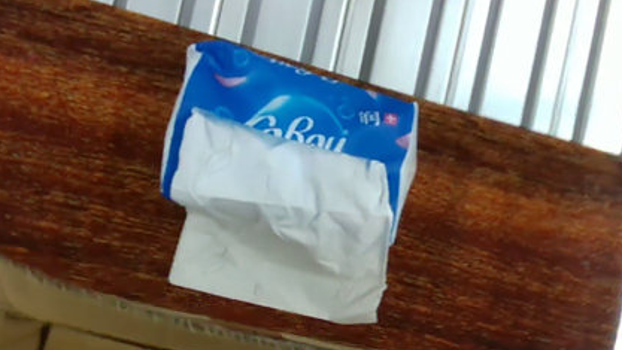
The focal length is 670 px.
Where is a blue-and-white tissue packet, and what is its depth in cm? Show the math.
Pixel: (288, 163)
Opposite edges: (164, 154), (399, 214)
Size in the image = √((399 - 164)² + (214 - 154)²) = 243 px
True size ≈ 14.3 cm
Depth = focal length × true size / size in the image = 670 × 14.3 / 243 = 39.4 cm
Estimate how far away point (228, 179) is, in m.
0.392
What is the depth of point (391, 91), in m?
0.462
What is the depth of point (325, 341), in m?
0.457
